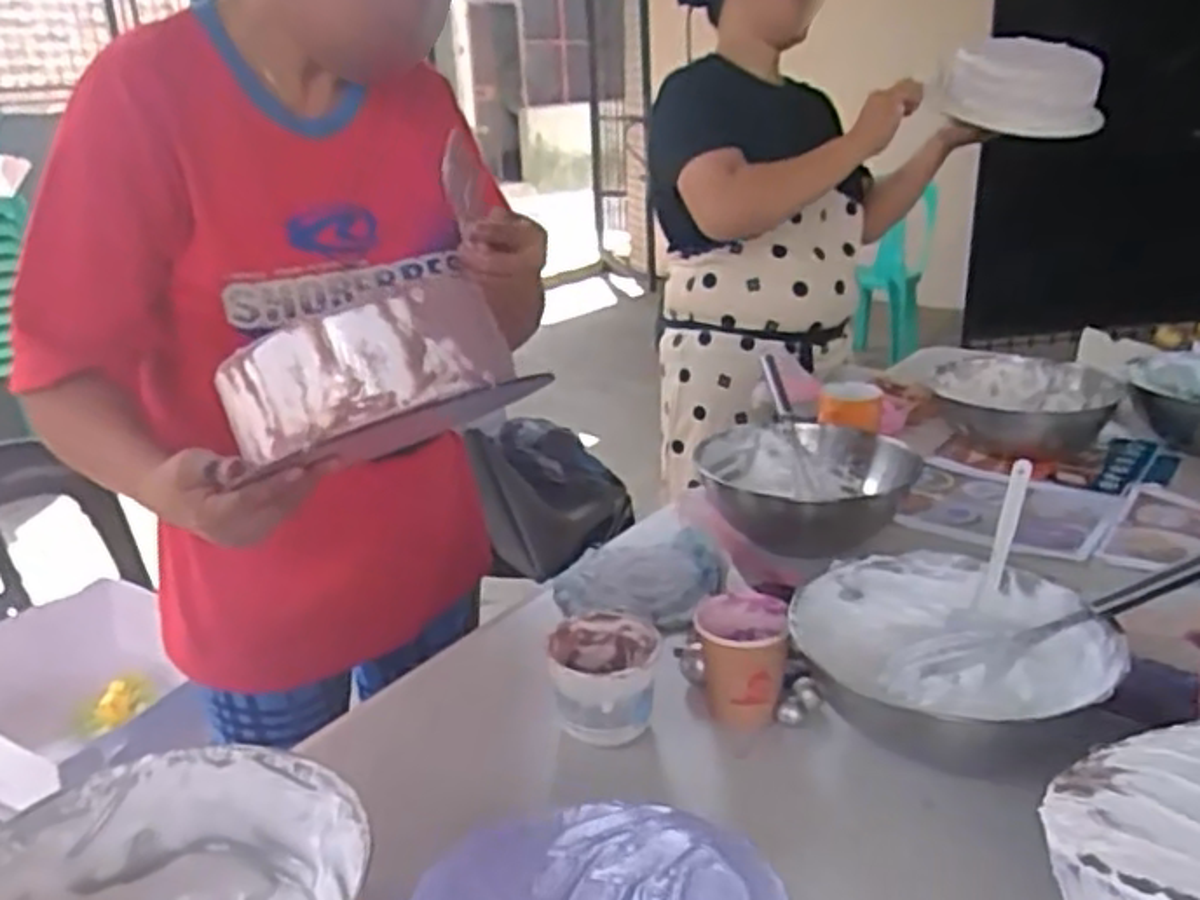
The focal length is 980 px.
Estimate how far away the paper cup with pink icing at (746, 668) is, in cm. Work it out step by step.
Edge pixels: (741, 590), (740, 729)
Actual span ≈ 11.6 cm
Apparent span = √((741 − 740)² + (729 − 590)²) = 139 px
Depth = focal length × actual span / apparent span = 980 × 11.6 / 139 = 81.8 cm
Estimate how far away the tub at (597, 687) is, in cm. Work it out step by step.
Edge pixels: (604, 611), (604, 747)
Actual span ≈ 11.4 cm
Apparent span = 747 − 611 = 136 px
Depth = focal length × actual span / apparent span = 980 × 11.4 / 136 = 82.1 cm
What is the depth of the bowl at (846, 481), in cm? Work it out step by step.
Edge pixels: (694, 453), (907, 494)
Actual span ≈ 24.6 cm
Apparent span = √((907 − 694)² + (494 − 453)²) = 217 px
Depth = focal length × actual span / apparent span = 980 × 24.6 / 217 = 111.1 cm
